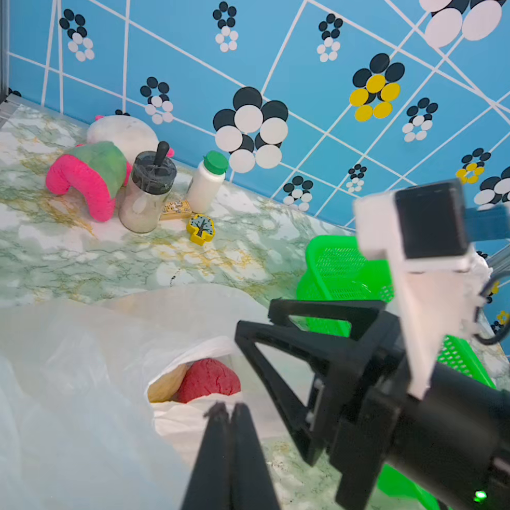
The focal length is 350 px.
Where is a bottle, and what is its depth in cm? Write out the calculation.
Location: (207, 180)
Endpoints: (192, 210), (221, 153)
Apparent size = sqrt((221 - 192)**2 + (210 - 153)**2) = 64 px
Actual size ~ 10.9 cm
Distance = focal length * actual size / apparent size = 350 * 10.9 / 64 = 59.6 cm
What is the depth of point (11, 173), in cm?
52.8
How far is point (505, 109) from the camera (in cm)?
65.8
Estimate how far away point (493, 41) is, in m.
0.581
